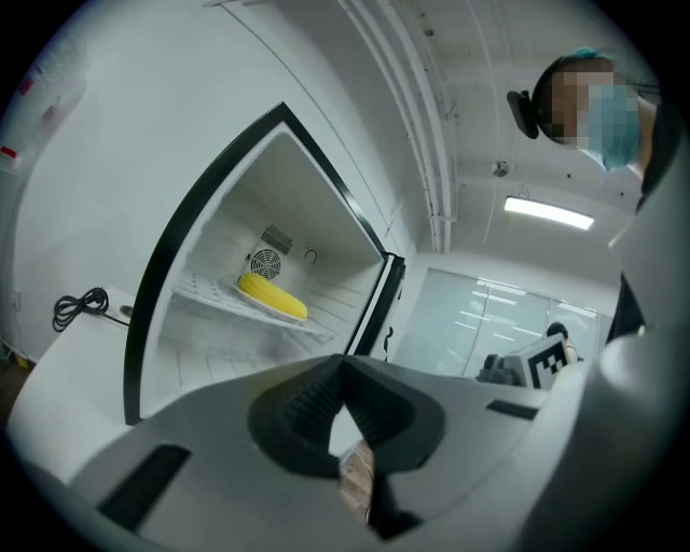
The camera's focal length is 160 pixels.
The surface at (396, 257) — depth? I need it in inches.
It's about 16.9 in away.
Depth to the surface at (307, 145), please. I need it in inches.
It's roughly 7.3 in from the lens.
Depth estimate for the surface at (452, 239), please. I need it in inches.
Around 112.9 in.
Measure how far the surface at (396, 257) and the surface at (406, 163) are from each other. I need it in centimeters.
Best guess: 205.3 cm.
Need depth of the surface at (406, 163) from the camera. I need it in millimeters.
It's about 1771 mm away.
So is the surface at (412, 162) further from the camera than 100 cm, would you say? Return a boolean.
true
